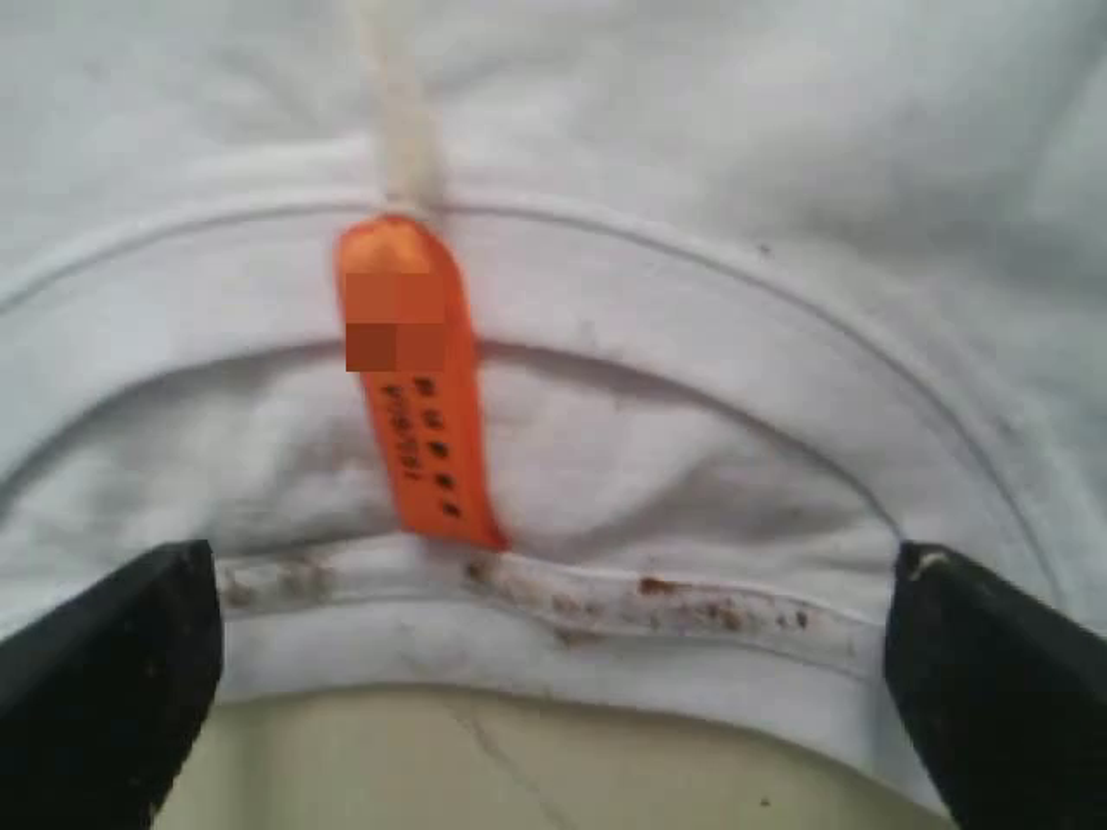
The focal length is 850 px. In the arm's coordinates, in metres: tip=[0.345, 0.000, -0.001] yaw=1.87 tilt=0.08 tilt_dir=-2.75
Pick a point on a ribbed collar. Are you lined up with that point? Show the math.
Ribbed collar: at (569, 606)
Spot straight below the gripper: (561, 565)
Error right in the picture ≈ 0.001 m
Error up in the picture ≈ -0.007 m
Picture right, in the arm's axes = (cos(yaw), sin(yaw)) = (cos(1.87), sin(1.87)) = (-0.295, 0.956)
Picture up, in the arm's axes = (-sin(yaw), cos(yaw)) = (-0.956, -0.295)
Move = error right × picture right + error up × picture up = 0.001 × (-0.295, 0.956) + (-0.007) × (-0.956, -0.295) = (0.006, 0.003) m
New position = tip + move = (0.345, 0.000) + (0.006, 0.003) = (0.351, 0.003) m
Distance to move = √(0.006² + 0.003²) = 0.007 m
Lined up (within 0.02 m)? 0.007 < 0.02, so yes
